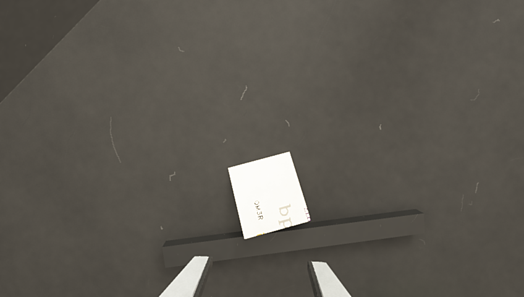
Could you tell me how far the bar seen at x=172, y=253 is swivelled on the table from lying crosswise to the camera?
Around 6 degrees.
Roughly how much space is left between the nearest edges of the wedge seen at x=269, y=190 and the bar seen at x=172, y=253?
Around 5 mm.
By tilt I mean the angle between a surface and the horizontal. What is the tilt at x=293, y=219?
Around 26 degrees.
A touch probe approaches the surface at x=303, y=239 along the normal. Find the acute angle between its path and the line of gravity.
Around 0 degrees.
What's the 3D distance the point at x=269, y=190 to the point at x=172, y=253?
Around 101 mm.
